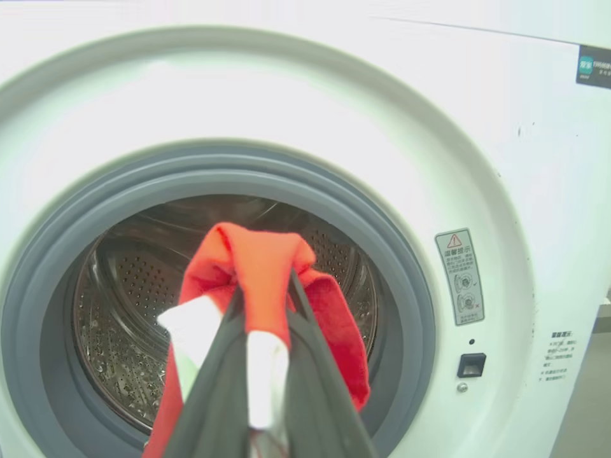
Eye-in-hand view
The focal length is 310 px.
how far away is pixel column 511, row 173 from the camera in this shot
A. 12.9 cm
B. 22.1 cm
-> B.
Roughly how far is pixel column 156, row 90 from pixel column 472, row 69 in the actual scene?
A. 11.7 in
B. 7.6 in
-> B.
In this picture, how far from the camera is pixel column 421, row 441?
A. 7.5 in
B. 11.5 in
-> B.
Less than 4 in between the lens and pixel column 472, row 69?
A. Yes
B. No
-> B.
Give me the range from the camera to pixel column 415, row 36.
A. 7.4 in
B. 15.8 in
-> A.
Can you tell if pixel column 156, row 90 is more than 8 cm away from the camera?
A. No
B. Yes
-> B.
